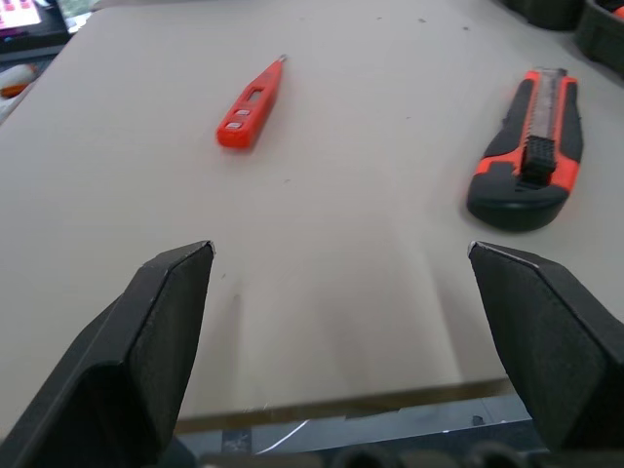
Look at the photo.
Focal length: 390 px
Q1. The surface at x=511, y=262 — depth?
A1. 8.3 cm

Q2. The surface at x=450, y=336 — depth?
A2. 11.9 cm

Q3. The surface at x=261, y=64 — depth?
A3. 25.4 cm

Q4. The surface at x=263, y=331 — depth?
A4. 12.3 cm

